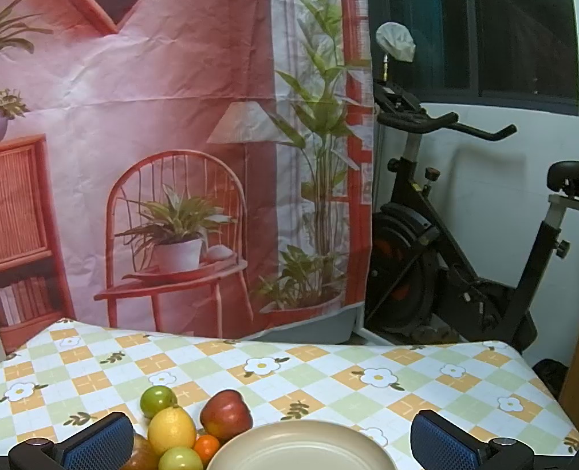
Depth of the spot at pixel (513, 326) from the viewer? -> The scene depth at the spot at pixel (513, 326) is 119cm.
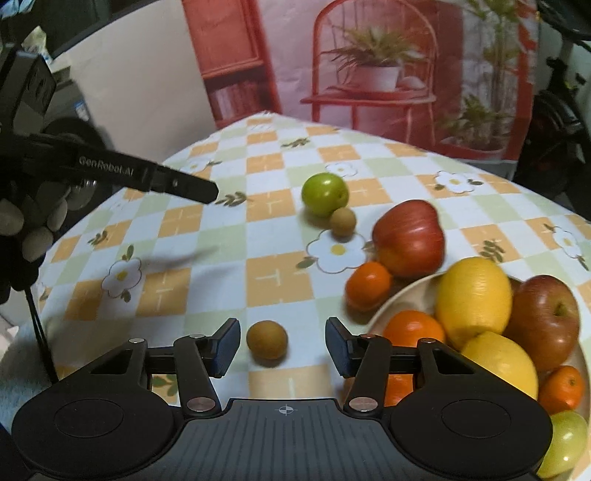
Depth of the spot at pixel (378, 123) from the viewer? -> The scene depth at the spot at pixel (378, 123) is 78cm.
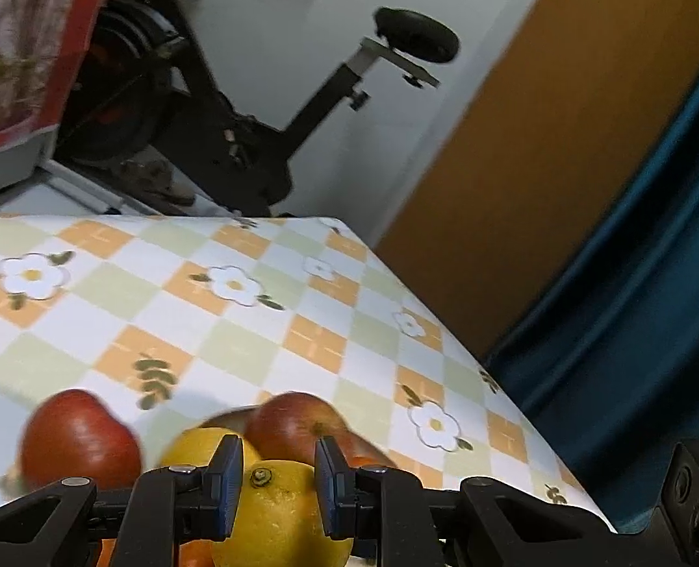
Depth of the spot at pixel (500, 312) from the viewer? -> The scene depth at the spot at pixel (500, 312) is 93cm.
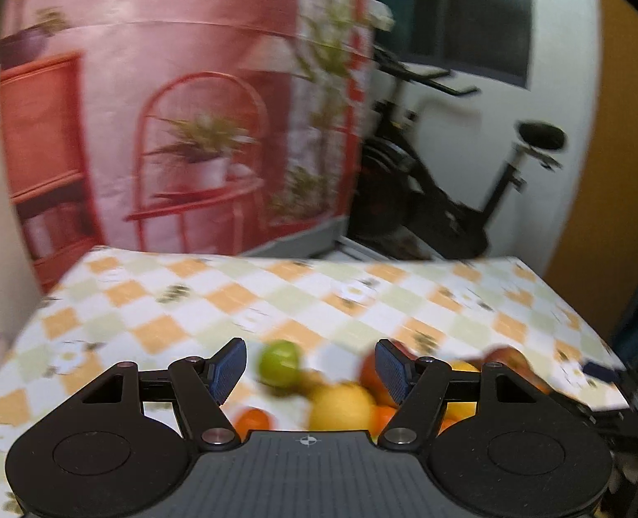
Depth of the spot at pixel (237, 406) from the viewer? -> The scene depth at the spot at pixel (237, 406) is 26cm.
